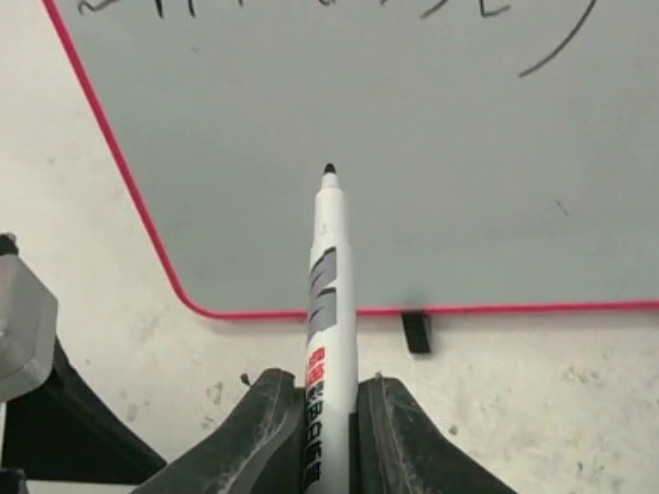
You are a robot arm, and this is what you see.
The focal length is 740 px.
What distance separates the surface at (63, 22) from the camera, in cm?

36.9 centimeters

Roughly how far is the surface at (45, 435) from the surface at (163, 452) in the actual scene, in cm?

14.1 centimeters

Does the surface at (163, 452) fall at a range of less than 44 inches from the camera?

yes

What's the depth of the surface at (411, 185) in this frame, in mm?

385 millimeters

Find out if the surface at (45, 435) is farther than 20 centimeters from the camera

yes

